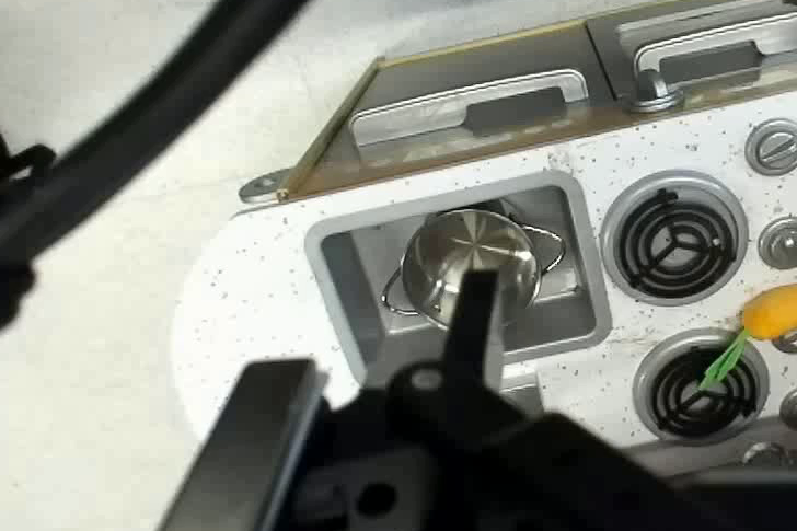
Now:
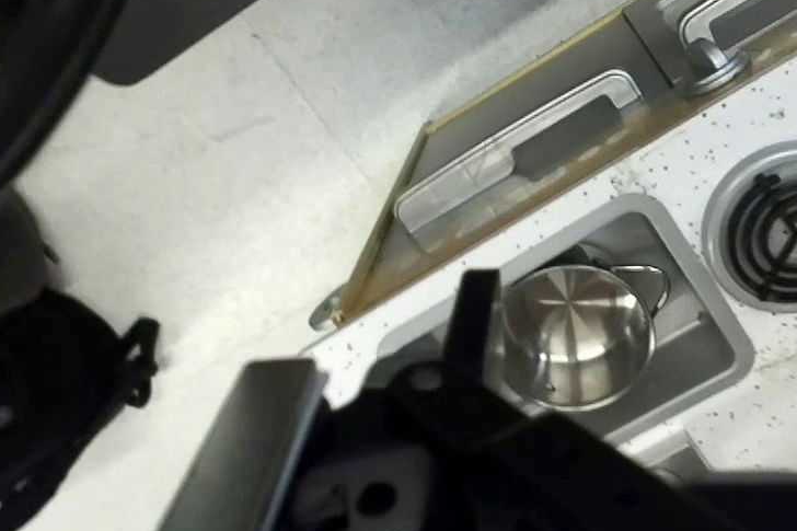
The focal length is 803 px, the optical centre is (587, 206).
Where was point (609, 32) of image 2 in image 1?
[569, 35]
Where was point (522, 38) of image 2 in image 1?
[491, 13]
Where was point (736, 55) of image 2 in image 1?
[675, 91]
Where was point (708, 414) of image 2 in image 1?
[558, 366]
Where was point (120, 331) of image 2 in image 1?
[14, 149]
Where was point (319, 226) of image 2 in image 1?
[246, 115]
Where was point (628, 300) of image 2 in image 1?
[525, 255]
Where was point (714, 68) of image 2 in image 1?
[655, 96]
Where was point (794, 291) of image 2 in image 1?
[658, 288]
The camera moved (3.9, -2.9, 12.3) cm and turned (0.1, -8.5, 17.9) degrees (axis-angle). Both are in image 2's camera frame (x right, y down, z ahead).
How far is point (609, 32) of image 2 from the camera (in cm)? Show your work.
In image 1: (569, 35)
Lens distortion: small
Corrected for the turn = (569, 35) rotated by (-0.1, 8.5, -17.9) degrees = (635, 31)
Parallax in x = 635 − 609 = 26 px
Pixels from centre = 635 − 587 = 48 px
Depth = (focal length × move right − pixels from centre × move ahead) ÷ parallax = (803 × 3.9 − 48 × 12.3) ÷ 26 = (3131.7 − 590.4) ÷ 26 = 2541.3 ÷ 26 = 97.7 cm
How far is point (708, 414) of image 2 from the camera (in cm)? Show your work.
In image 1: (558, 366)
Lens distortion: small
Corrected for the turn = (558, 366) rotated by (-0.1, 8.5, -17.9) degrees = (727, 352)
Parallax in y = 352 − 414 = -62 px
Pixels from centre = 352 − 206 = 146 px
Depth = (focal length × move down − pixels from centre × move ahead) ÷ parallax = (803 × (-2.9) − 146 × 12.3) ÷ (-62) = (-2328.7 − 1795.8) ÷ (-62) = -4124.5 ÷ (-62) = 66.5 cm
